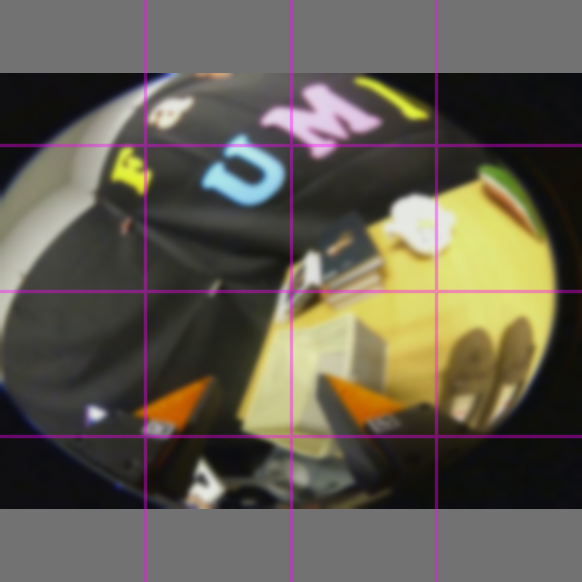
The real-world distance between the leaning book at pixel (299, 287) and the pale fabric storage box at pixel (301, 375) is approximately 12.1 inches.
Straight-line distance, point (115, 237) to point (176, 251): 16.8 inches.
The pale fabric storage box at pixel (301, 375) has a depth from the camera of 16.0 inches.
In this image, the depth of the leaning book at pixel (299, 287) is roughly 24.1 inches.
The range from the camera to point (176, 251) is 38.3 inches.
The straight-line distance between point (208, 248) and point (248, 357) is 28.1 inches.
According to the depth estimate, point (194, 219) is 32.7 inches from the camera.
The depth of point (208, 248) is 38.3 inches.
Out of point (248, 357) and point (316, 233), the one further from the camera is point (248, 357).
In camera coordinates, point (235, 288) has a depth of 44.3 inches.
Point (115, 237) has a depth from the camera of 30.7 inches.
